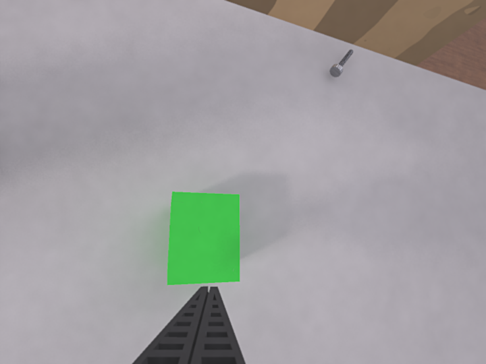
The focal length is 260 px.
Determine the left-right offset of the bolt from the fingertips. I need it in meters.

0.129 metres to the right

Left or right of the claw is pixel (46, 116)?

Left

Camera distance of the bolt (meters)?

0.310 metres

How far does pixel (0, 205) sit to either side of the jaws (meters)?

0.173 metres to the left

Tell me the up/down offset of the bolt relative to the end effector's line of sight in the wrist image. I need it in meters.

0.139 metres up

